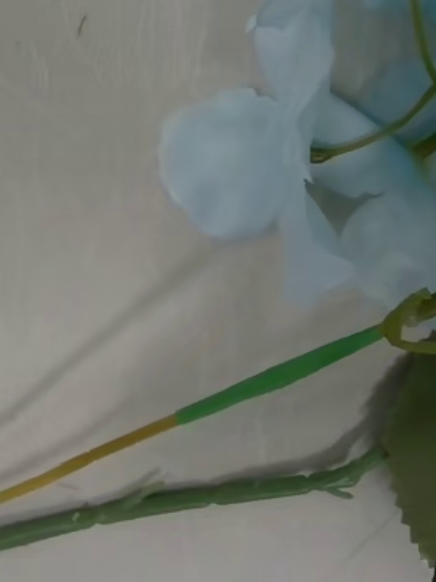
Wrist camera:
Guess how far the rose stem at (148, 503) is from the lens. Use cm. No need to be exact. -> 17cm
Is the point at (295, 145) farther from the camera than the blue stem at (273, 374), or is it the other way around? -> the blue stem at (273, 374)
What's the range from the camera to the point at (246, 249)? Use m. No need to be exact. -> 0.14m
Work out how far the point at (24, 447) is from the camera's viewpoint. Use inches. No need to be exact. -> 6in
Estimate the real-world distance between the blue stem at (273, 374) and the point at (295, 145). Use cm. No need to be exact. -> 6cm
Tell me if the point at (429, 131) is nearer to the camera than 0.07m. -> no
